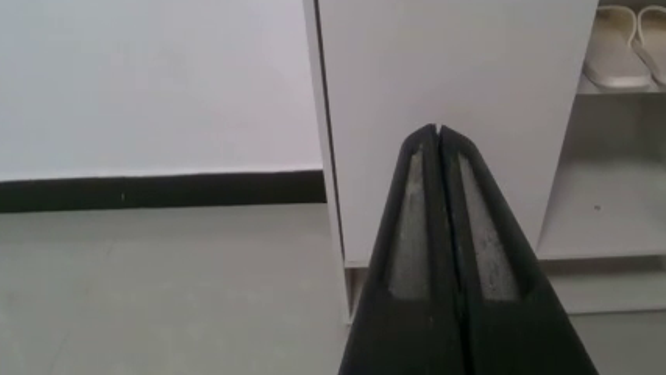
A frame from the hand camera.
As far as I can tell, the point at (222, 166) is 0.71 meters from the camera.
As far as I can tell, the cream slippers located at (649, 44) are 0.47 meters from the camera.
As far as I can tell, the point at (634, 47) is 0.47 meters from the camera.
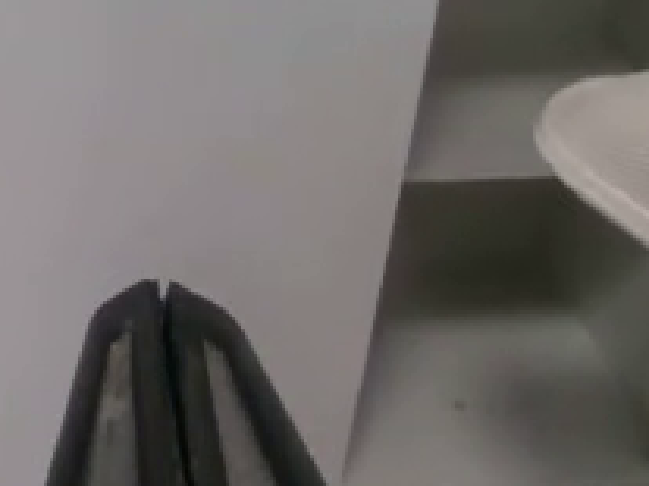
As far as I can tell, the point at (415, 64) is 0.44 meters from the camera.
As far as I can tell, the point at (340, 32) is 0.42 meters from the camera.
As far as I can tell, the point at (54, 130) is 0.41 meters from the camera.
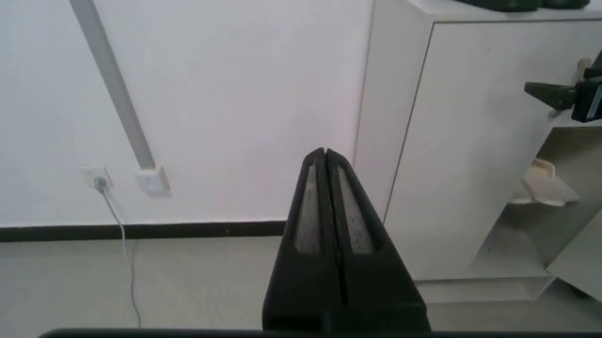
As far as I can tell, the cream slipper located at (545, 183) is 0.61 meters from the camera.
As far as I can tell, the point at (115, 114) is 0.60 meters from the camera.
As far as I can tell, the point at (415, 121) is 0.39 meters from the camera.
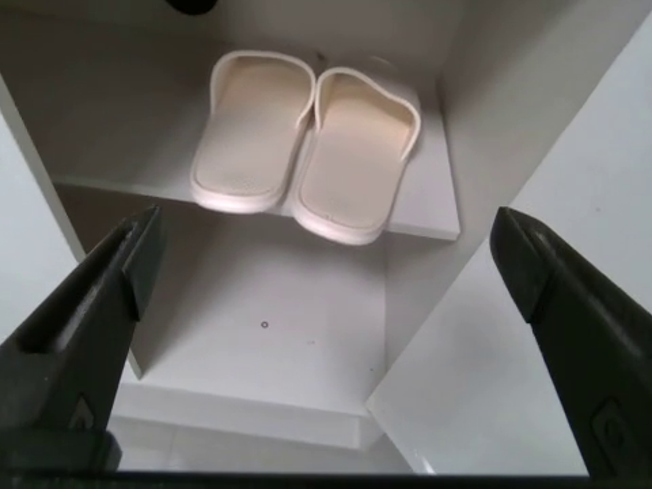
As far as I can tell, the point at (364, 102) is 0.36 meters from the camera.
As far as I can tell, the point at (599, 398) is 0.08 meters from the camera.
As far as I can tell, the point at (342, 205) is 0.32 meters from the camera.
